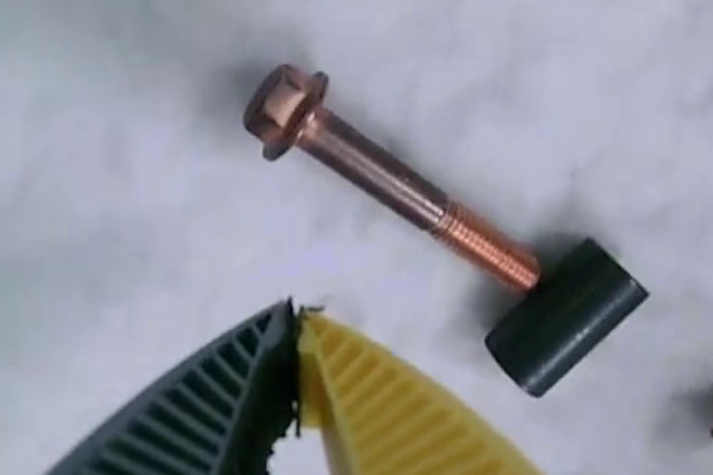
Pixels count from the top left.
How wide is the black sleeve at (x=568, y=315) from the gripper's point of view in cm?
2 cm
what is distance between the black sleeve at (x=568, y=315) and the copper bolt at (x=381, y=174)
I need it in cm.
5 cm
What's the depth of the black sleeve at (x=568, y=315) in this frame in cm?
16 cm
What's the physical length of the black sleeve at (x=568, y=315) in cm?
3 cm
